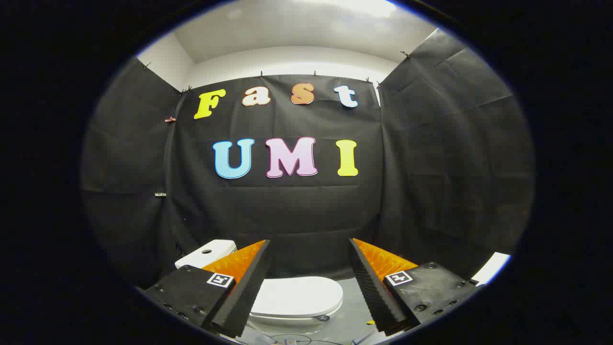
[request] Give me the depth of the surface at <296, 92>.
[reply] approx. 126.1 centimetres
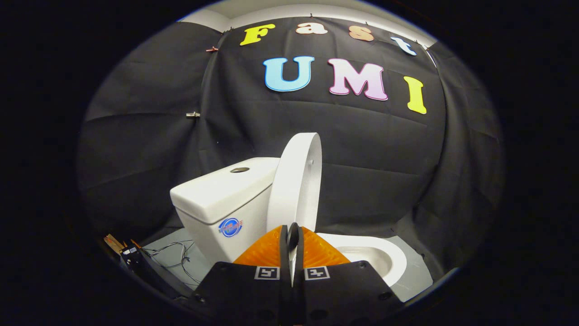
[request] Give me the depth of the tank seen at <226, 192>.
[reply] approx. 22.8 centimetres
